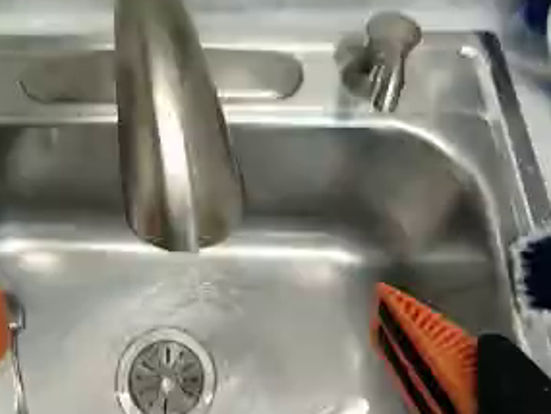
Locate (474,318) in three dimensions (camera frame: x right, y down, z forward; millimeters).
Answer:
(158, 90, 417)

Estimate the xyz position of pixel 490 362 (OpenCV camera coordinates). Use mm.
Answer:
(55, 41, 136)

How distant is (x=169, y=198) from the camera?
0.562ft

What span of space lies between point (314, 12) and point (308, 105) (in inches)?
4.24

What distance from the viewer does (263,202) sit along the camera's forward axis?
20.75 inches

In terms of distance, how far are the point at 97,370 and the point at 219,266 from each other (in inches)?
7.34

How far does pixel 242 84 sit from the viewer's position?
0.422 metres

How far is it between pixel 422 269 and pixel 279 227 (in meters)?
0.159

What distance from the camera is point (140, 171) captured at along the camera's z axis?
6.82 inches

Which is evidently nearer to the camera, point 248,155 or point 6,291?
point 248,155

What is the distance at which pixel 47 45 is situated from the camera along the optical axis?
1.391 feet

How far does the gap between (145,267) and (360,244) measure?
0.255m

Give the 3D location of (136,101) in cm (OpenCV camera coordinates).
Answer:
(-5.4, -4.1, 17.3)

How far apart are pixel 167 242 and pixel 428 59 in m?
0.369

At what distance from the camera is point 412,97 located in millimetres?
439

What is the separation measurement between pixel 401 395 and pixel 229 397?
0.182 m

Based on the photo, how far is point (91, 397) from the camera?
500mm

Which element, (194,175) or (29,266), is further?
(29,266)

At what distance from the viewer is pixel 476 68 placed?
45.9cm

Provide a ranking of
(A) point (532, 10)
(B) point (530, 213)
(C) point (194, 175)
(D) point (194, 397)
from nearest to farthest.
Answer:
1. (C) point (194, 175)
2. (B) point (530, 213)
3. (A) point (532, 10)
4. (D) point (194, 397)

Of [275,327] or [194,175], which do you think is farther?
[275,327]

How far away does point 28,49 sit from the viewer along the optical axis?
41.9cm

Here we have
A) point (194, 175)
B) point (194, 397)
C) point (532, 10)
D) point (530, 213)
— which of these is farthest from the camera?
point (194, 397)
